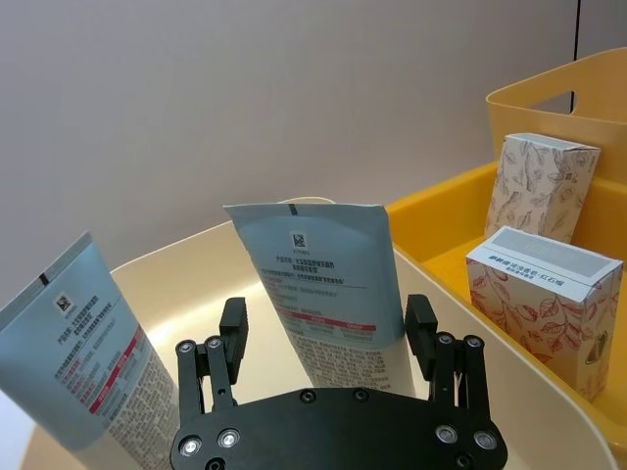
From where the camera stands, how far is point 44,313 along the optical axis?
154mm

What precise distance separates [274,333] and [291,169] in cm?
17.8

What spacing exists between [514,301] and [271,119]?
0.952 feet

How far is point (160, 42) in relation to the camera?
33.7 centimetres

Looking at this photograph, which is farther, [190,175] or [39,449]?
[190,175]

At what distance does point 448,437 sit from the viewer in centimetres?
10.7

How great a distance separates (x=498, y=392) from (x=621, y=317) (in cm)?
13.8

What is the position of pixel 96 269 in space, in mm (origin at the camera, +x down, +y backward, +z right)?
(16, -186, -105)

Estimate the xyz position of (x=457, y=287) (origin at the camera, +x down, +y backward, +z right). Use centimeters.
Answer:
(4.5, -34.0, 12.8)

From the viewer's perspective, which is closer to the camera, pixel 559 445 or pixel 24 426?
pixel 559 445

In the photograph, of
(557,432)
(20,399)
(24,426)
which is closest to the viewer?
(20,399)

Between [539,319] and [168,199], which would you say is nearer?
[539,319]

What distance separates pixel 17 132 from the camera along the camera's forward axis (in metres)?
0.33

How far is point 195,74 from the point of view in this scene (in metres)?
0.36

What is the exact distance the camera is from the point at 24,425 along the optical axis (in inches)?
13.13

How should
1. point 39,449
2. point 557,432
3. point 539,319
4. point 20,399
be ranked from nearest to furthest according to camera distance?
point 20,399 → point 557,432 → point 539,319 → point 39,449

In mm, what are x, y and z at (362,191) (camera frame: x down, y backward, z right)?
(-55, -465, 61)

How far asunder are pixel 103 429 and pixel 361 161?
1.193 feet

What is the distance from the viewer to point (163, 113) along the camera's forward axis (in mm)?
361

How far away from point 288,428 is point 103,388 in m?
0.10

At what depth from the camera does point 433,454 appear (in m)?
0.10

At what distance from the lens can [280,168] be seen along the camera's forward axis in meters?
0.42

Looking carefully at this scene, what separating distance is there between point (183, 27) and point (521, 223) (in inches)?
13.36
